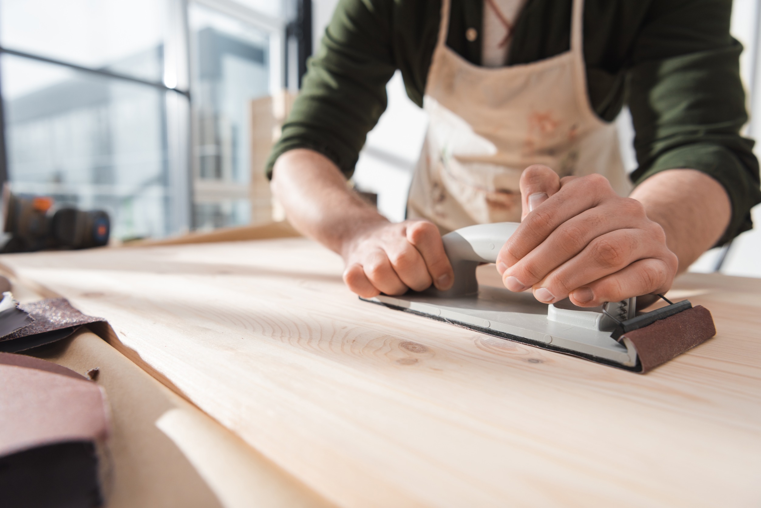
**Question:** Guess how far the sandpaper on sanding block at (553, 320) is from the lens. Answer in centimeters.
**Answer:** 34.7cm

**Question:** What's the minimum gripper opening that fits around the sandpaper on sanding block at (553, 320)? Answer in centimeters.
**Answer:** 8.2cm

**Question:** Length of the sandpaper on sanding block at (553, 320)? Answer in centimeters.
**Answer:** 23.1cm

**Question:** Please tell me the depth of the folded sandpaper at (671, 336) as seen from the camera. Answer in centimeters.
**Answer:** 30.8cm

